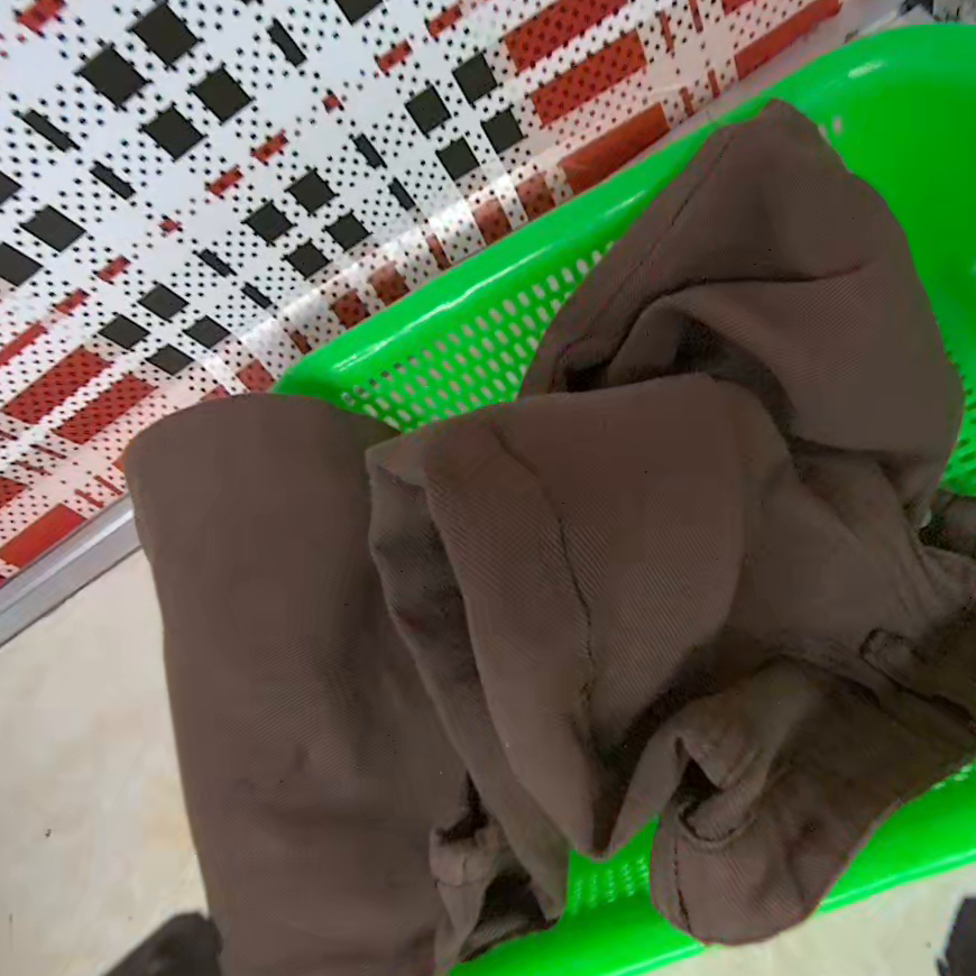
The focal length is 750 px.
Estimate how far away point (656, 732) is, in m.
0.21
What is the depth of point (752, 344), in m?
0.27
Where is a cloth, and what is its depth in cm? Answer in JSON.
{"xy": [622, 607], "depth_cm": 21.4}
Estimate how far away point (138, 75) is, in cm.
34.8
